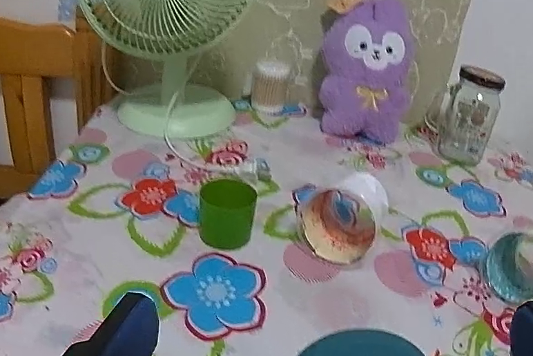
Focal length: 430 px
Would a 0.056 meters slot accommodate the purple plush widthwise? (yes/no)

No.

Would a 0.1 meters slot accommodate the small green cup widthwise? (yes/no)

Yes.

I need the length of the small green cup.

0.067 meters.

